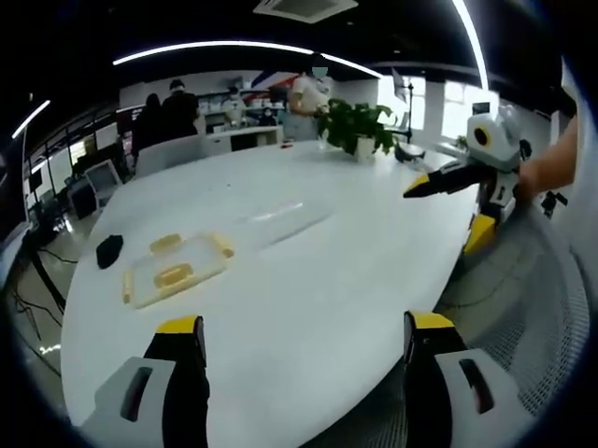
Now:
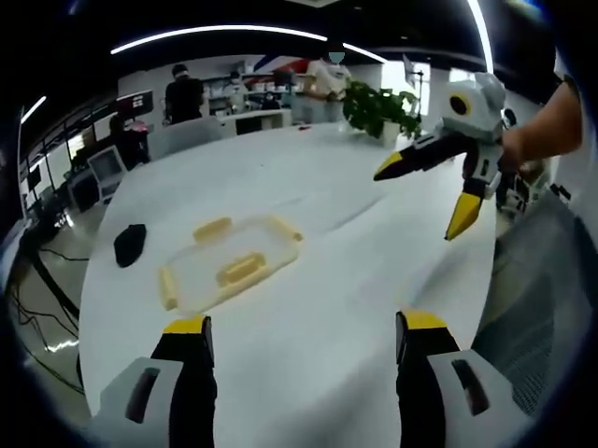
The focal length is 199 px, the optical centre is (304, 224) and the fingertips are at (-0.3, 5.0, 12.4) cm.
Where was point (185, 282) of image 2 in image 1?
[139, 283]
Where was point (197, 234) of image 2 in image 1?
[153, 246]
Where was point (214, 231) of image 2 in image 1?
[166, 244]
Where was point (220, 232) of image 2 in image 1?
[172, 245]
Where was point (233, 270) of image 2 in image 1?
[165, 275]
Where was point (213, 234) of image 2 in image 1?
[166, 247]
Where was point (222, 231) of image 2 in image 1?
[173, 244]
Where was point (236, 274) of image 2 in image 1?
[169, 279]
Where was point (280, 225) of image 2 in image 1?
[216, 242]
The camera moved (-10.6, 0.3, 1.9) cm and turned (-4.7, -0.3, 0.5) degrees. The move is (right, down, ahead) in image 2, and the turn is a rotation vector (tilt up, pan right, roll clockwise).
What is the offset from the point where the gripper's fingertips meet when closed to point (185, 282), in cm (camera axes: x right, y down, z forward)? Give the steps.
Same point in image 1: (139, 283)
Lens distortion: too large to triangulate
Estimated depth ≈ 21.2 cm
Right of the camera ≈ -15.1 cm
Down from the camera ≈ 7.4 cm
From the fingertips = (right, down, depth) - fingertips = (-15.1, 7.4, 21.2) - (-0.3, 5.0, 12.4) = (-14.8, 2.4, 8.8) cm
Would the fingertips close on that exact spot? no
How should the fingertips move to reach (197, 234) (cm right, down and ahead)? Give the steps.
Same point in image 1: (153, 246)
Lens distortion: too large to triangulate
Estimated depth ≈ 24.7 cm
Right of the camera ≈ -14.8 cm
Down from the camera ≈ 1.4 cm
From the fingertips = (right, down, depth) - fingertips = (-14.8, 1.4, 24.7) - (-0.3, 5.0, 12.4) = (-14.5, -3.6, 12.3) cm
Would the fingertips close on that exact spot? no
